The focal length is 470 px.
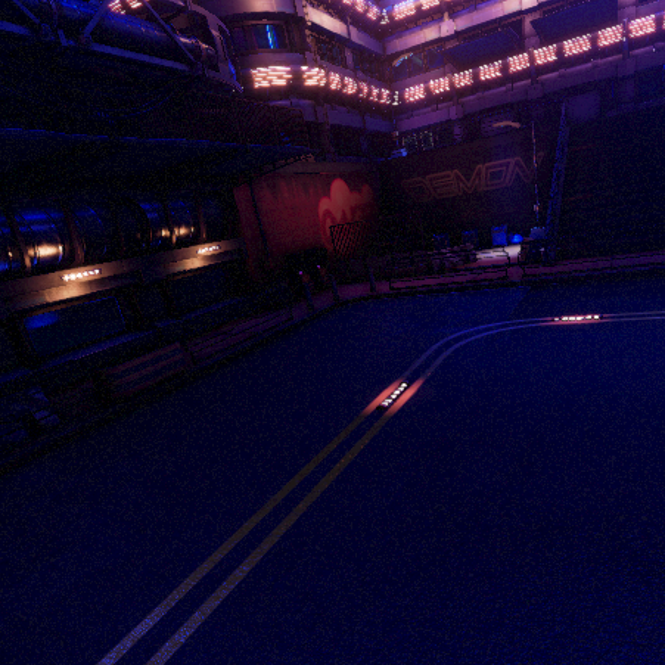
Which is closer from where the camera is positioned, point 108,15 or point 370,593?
point 370,593

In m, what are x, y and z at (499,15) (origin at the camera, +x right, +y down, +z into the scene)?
(10.23, -18.82, 29.38)

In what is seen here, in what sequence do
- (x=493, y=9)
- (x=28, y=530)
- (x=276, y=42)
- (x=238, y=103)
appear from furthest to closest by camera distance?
(x=493, y=9), (x=276, y=42), (x=238, y=103), (x=28, y=530)

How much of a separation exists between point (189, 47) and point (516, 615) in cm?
1893

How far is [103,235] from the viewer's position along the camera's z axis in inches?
628

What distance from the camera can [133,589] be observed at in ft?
17.0

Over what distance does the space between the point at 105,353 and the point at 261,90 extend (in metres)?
16.1

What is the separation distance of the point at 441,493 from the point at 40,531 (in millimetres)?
5624

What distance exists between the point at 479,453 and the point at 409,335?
23.0ft

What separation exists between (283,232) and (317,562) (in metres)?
19.4

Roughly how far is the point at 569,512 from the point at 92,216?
1571 cm

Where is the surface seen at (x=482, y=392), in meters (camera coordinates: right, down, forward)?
(2.74, 1.12, 8.18)

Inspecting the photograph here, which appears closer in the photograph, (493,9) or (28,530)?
(28,530)

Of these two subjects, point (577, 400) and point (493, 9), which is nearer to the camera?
point (577, 400)

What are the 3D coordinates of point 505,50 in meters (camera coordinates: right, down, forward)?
(10.60, -16.77, 29.21)

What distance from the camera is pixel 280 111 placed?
25.2m

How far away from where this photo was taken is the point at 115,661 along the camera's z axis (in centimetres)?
424

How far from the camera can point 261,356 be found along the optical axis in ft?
46.4

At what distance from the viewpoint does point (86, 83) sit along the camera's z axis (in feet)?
50.9

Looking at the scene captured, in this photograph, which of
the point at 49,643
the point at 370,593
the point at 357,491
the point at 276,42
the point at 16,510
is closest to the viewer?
the point at 370,593

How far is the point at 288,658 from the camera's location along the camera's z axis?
3.79 m

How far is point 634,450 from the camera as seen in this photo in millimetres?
5439

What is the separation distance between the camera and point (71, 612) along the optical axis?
5.04 metres
